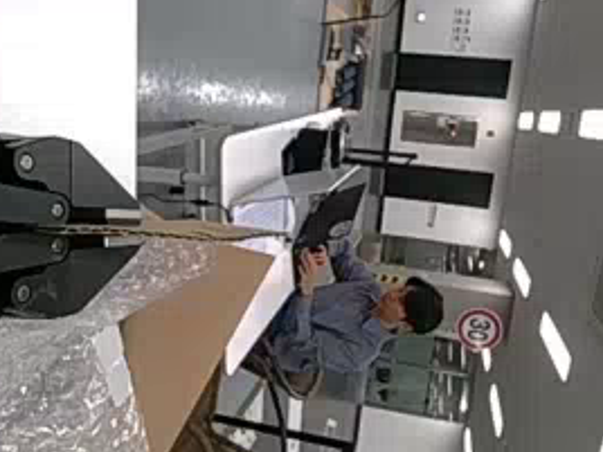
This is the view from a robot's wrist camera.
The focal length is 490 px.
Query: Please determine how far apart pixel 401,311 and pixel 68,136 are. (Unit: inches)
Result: 61.7 in
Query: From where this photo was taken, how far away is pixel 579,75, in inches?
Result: 213.0 in
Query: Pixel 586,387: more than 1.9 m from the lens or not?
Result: yep
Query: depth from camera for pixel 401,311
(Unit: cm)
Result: 185.7 cm
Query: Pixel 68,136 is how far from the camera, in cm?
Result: 47.5 cm
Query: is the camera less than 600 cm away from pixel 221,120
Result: yep
